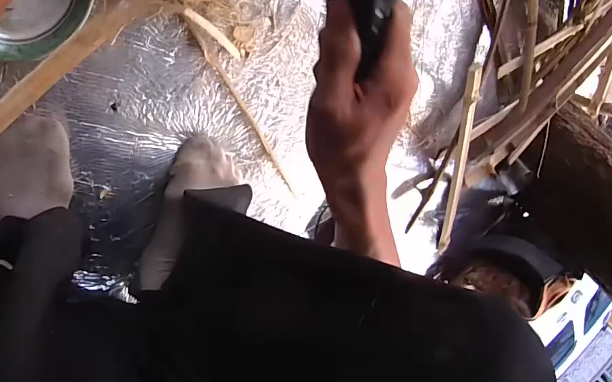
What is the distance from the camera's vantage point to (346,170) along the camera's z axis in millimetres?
269

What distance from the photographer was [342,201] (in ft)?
0.954

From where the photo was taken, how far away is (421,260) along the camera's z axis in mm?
983

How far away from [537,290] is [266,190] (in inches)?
27.08

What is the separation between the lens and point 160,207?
44.7 centimetres

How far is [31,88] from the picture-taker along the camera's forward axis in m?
0.214

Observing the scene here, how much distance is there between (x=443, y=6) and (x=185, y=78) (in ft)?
1.243

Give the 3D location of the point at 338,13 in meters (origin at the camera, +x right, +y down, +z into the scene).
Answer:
(0.022, -0.099, 0.222)

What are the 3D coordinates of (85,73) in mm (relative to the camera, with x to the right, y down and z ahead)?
(-195, -102, 320)

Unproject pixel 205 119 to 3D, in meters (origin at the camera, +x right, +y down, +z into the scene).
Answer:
(-0.105, -0.075, 0.420)

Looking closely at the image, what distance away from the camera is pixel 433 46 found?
54.9cm

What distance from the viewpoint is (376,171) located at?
0.286m

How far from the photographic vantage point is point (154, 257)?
1.443 feet

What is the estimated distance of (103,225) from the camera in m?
0.426
